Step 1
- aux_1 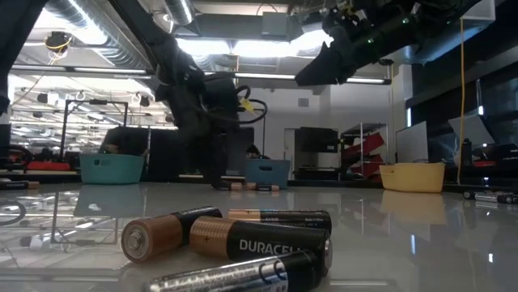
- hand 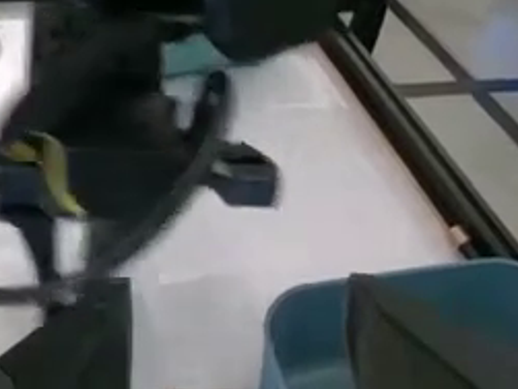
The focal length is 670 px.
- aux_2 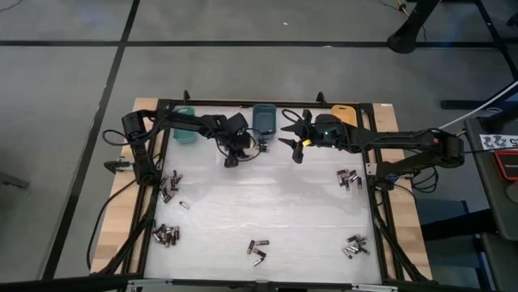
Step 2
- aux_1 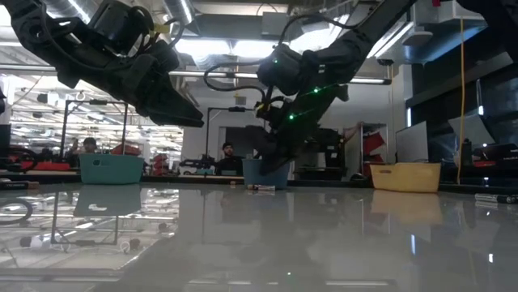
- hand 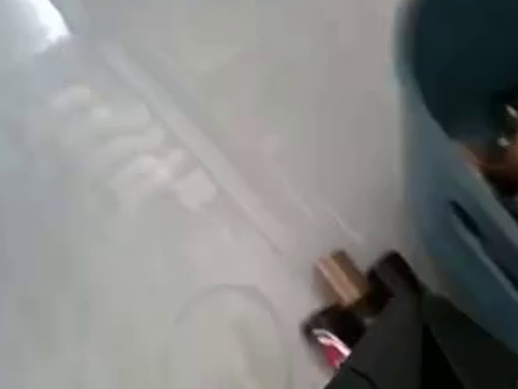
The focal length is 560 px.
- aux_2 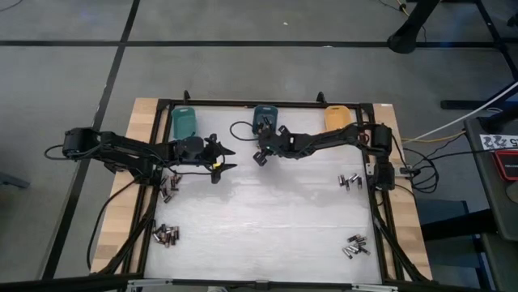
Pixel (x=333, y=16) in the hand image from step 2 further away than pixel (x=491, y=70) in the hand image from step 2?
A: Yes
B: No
A

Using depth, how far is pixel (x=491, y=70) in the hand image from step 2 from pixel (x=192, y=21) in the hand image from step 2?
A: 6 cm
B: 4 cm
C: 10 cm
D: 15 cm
C

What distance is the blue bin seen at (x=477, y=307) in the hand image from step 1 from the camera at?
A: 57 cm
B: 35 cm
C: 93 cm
B

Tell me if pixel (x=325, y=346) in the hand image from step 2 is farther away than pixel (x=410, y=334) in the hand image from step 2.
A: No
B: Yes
B

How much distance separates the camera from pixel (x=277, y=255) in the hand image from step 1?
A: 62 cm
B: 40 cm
B

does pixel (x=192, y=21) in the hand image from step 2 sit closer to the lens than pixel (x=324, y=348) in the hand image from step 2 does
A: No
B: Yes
A

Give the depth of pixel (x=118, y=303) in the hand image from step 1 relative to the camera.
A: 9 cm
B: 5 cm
A

